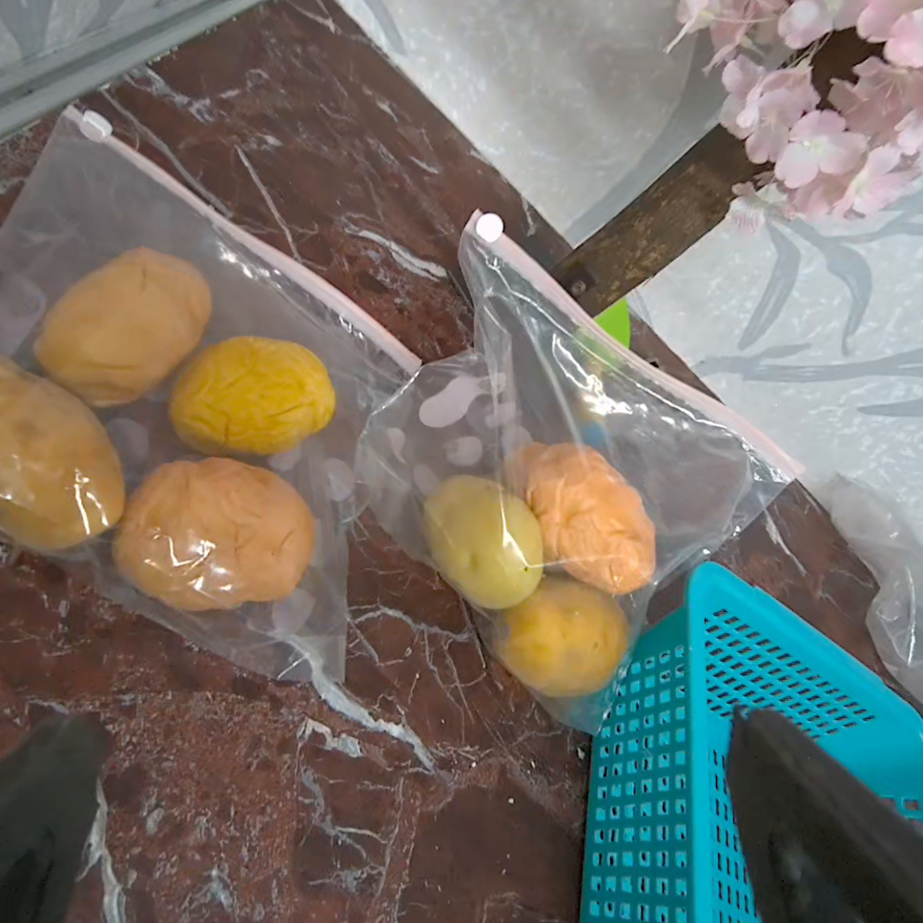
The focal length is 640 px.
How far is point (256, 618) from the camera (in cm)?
30.9
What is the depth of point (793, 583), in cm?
63.7
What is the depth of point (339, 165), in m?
0.509
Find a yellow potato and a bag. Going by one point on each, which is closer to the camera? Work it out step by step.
Yellow potato: pixel (482, 527), depth ≈ 34.1 cm
Bag: pixel (157, 380), depth ≈ 30.7 cm
Compare the depths: 30.7 < 34.1
Closer: bag
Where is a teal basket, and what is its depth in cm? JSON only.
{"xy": [666, 890], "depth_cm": 30.6}
